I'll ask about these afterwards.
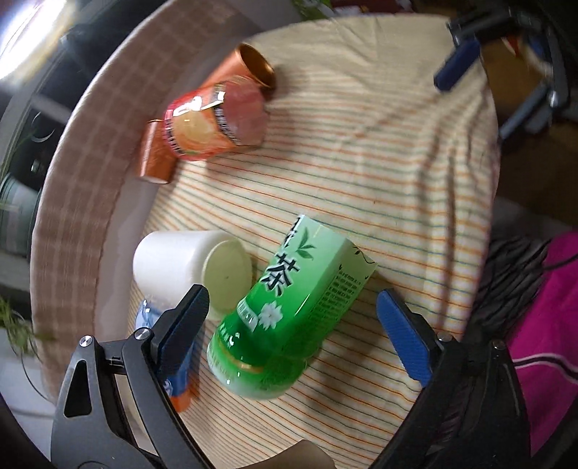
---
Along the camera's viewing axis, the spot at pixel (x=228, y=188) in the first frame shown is 234mm out.
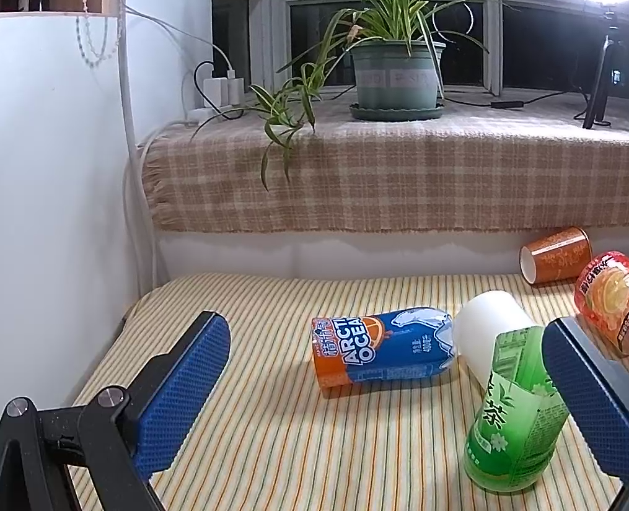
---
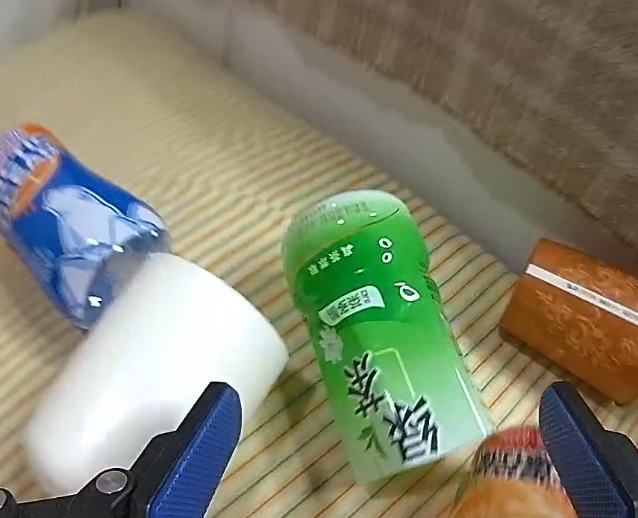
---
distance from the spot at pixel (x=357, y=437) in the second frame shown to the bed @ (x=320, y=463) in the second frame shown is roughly 40mm
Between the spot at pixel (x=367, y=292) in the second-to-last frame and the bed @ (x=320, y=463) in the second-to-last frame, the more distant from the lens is the spot at pixel (x=367, y=292) in the second-to-last frame.
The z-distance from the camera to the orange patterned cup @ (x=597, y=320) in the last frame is 181mm.
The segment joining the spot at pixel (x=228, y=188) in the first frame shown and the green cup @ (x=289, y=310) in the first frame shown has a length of 165mm.
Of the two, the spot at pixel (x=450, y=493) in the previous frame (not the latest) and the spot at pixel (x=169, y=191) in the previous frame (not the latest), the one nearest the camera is the spot at pixel (x=450, y=493) in the previous frame (not the latest).
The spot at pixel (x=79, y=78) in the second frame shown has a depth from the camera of 378mm.
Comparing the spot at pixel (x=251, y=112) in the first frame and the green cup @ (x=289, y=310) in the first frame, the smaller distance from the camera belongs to the green cup @ (x=289, y=310) in the first frame.
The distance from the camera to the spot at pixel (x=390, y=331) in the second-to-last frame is 318mm.
